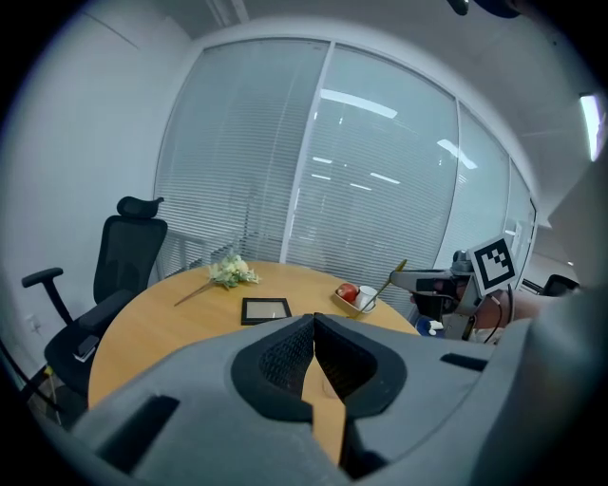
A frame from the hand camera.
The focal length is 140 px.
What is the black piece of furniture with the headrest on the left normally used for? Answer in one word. Sitting
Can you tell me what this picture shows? A fisheye view over a gripper's dark jaws shows a round wooden table with flowers, a dark-framed flat object and a small container of items, with an office chair and glass panels with blinds around it.
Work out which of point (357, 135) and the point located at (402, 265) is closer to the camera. The point located at (402, 265)
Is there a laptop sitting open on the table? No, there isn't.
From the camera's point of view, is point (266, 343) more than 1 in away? Yes
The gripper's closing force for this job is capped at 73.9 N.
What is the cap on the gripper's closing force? The closing force is capped at 73.9 N.
